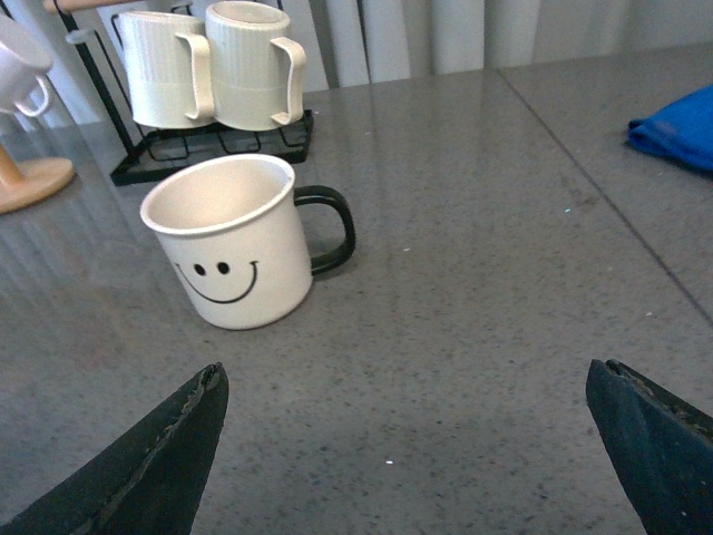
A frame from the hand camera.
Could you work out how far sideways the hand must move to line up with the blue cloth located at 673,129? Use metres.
Right 0.262 metres
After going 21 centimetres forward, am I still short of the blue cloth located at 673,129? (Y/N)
Y
